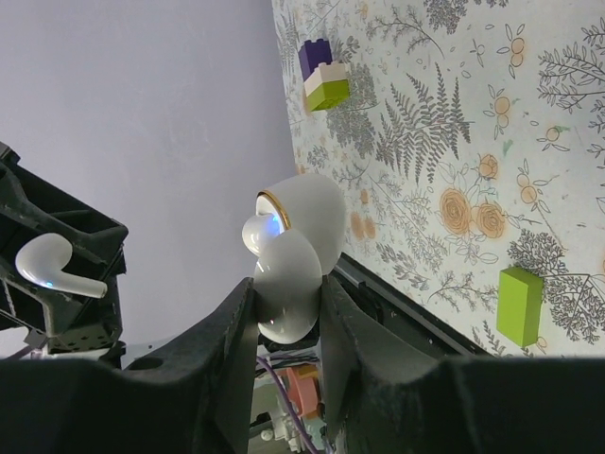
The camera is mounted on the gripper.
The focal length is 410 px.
[request] Along the viewing direction, how far away is point (600, 115) in mm? A rough figure will do. Answer in JSON.
[reply] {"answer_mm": 212}
[request] Which sits in front relative to the camera, point (38, 81) or point (214, 326)? Answer in JSON.
[reply] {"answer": "point (214, 326)"}
[request] Pick the farther one: point (81, 139) or point (290, 381). Answer in JSON.
[reply] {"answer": "point (290, 381)"}
[request] Point (541, 186) is how far from the camera in mm? A rough figure will do. Answer in JSON.
[reply] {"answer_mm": 256}
[request] distance from camera to point (267, 117) in mm? A rough figure will do. Answer in JSON.
[reply] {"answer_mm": 832}
[request] I'm wondering how far point (81, 139) is from point (214, 326). Give it in mm. A rough figure will do. Answer in JSON.
[reply] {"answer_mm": 779}
[request] Measure the straight-line distance from point (267, 117) to point (541, 186). Give it in mm. A rough figure will do. Answer in JSON.
[reply] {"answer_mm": 648}
